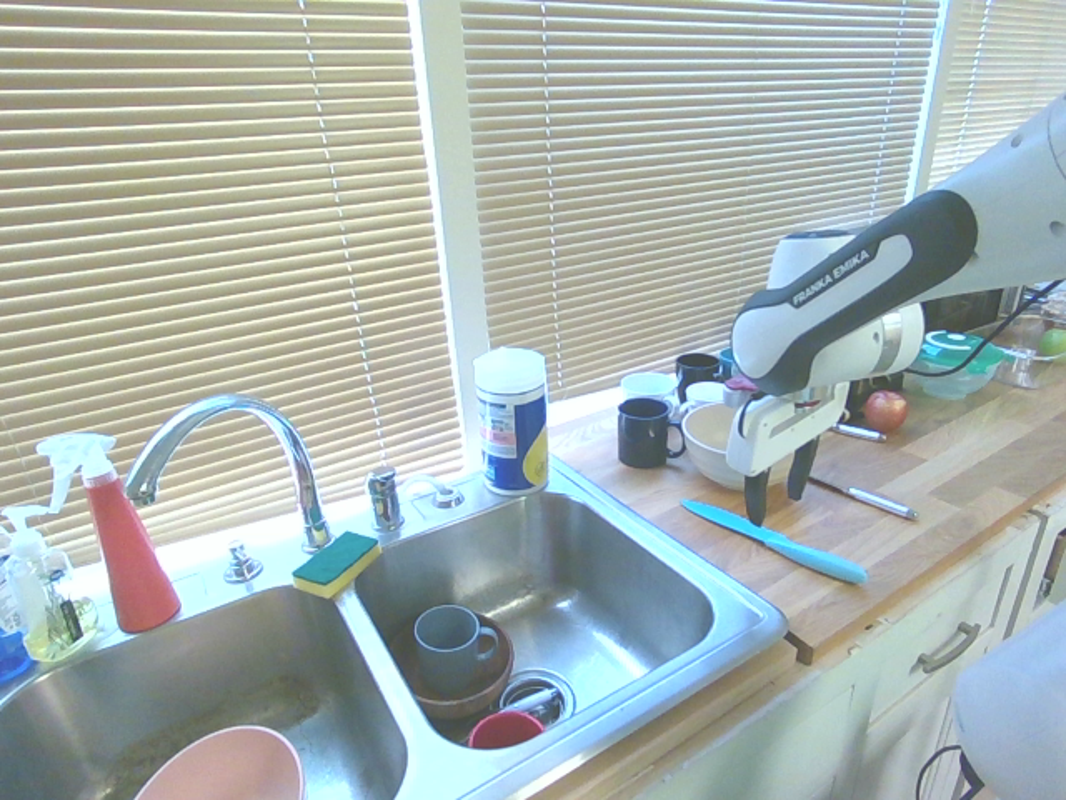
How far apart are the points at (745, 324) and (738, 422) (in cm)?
13.9
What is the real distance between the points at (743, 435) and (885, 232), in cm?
29.2
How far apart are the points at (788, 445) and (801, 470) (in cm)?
9.3
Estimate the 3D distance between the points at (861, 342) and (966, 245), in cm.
16.6
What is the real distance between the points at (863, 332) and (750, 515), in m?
0.299
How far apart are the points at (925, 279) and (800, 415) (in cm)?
32.8
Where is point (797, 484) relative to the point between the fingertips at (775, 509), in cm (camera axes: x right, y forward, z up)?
3.2, 1.1, 3.0
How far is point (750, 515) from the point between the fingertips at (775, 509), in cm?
5.0
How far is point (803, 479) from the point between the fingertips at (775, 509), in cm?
5.3
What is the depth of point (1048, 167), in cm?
39.7
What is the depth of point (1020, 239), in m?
0.419
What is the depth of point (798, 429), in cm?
76.8
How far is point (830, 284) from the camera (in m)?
0.523
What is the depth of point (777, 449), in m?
0.749
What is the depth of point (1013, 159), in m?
0.417
